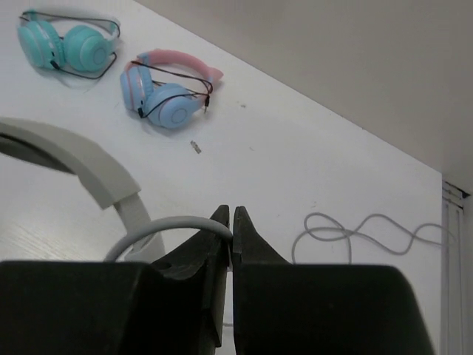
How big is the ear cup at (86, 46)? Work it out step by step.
Real size ≈ 8.3 cm
Endpoints: (86, 26), (86, 71)
Apparent size = 71 - 26 = 45 px
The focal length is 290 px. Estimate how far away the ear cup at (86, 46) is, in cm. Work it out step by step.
Depth = focal length * real size / apparent size = 290 * 8.3 / 45 = 53.5 cm
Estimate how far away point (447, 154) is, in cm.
69.3
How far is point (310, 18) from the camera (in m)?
0.60
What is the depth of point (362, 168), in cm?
66.7
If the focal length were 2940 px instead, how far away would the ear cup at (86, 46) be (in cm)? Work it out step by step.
Depth = focal length * real size / apparent size = 2940 * 8.3 / 45 = 542.3 cm
